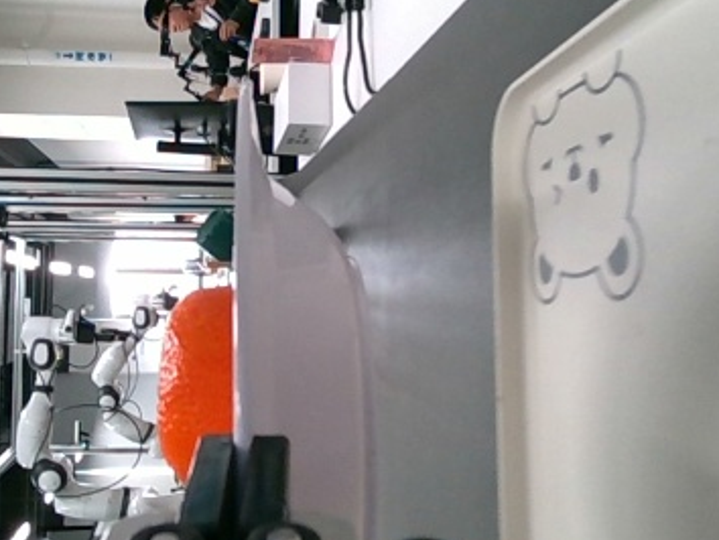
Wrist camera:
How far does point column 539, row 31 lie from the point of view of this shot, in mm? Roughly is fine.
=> 413mm
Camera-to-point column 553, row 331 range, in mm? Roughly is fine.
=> 388mm
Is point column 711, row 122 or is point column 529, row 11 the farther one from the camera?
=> point column 529, row 11
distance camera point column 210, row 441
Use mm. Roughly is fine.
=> 157mm
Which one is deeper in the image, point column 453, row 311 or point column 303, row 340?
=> point column 453, row 311
